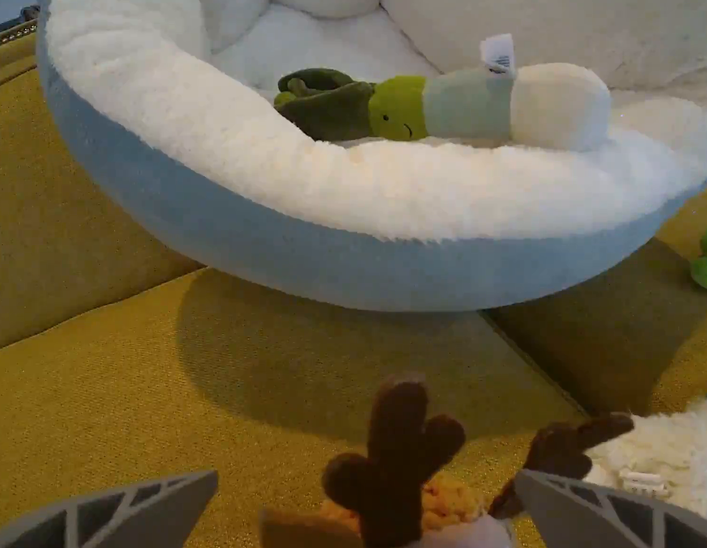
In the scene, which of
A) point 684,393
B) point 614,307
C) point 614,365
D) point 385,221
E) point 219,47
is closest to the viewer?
point 385,221

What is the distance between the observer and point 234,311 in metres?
0.368

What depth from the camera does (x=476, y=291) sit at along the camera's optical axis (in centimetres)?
25.9

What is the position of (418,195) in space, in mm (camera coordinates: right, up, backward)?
(32, 39, -231)

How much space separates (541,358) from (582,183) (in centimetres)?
16.1

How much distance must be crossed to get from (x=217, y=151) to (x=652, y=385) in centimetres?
31.0

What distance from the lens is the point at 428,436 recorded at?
0.083m

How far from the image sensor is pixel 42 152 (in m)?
0.445

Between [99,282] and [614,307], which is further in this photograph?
[99,282]

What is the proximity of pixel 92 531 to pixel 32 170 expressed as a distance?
1.596 ft

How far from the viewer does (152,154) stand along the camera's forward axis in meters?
0.225

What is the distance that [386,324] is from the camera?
1.121 feet

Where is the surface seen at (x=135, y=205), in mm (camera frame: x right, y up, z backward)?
(-116, 38, -246)

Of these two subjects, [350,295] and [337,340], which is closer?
[350,295]

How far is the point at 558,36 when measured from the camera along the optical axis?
34.2cm

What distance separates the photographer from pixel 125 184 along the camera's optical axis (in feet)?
0.786

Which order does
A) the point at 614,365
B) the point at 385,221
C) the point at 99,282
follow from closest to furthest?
the point at 385,221
the point at 614,365
the point at 99,282

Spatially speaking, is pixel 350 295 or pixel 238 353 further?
pixel 238 353

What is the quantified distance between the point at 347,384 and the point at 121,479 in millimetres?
151

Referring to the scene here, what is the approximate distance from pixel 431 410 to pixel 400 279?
0.294 feet

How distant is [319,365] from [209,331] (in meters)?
0.099

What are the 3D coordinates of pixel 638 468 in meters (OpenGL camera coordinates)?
(0.142, -0.093, -0.203)

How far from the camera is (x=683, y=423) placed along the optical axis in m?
0.214
